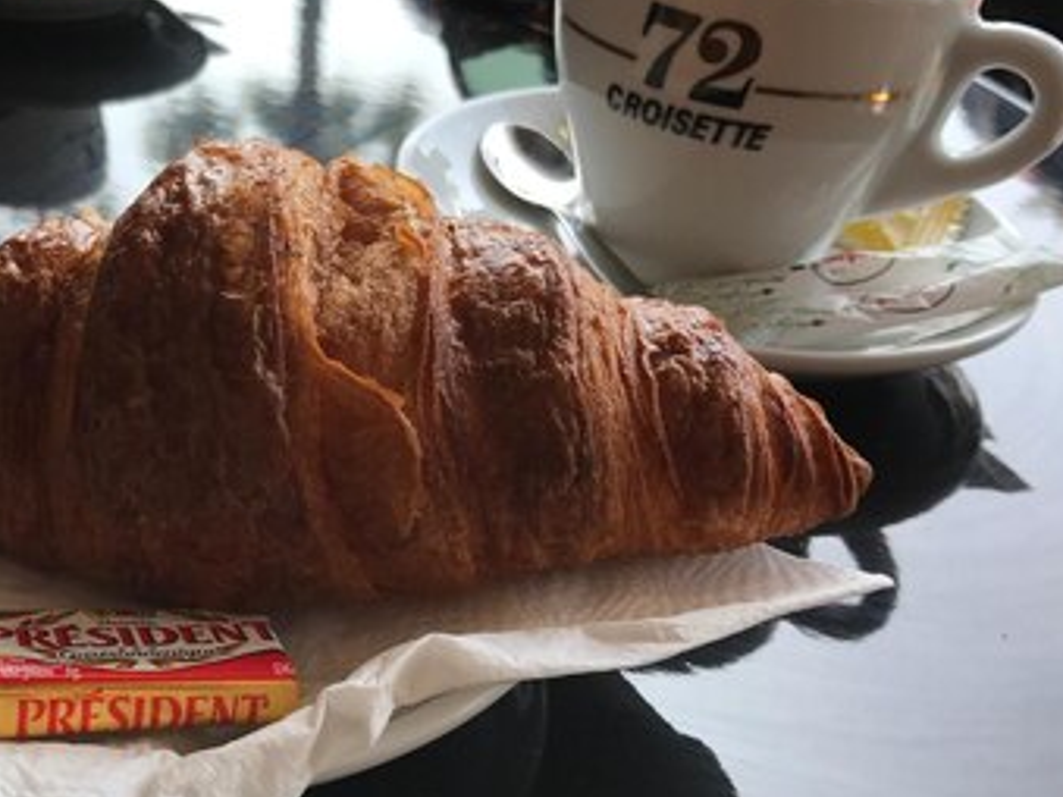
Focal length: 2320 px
Estimate how far from the lens the croissant on napkin at (x=296, y=400) is.
approx. 341mm
Estimate how far from the lens point (x=907, y=610) is.
approx. 388mm
Estimate how far from the lens the small white espresso cup at (x=776, y=70) is.
approx. 453mm
Estimate how far from the lens the president butter packet at (x=111, y=673) is.
approx. 327mm
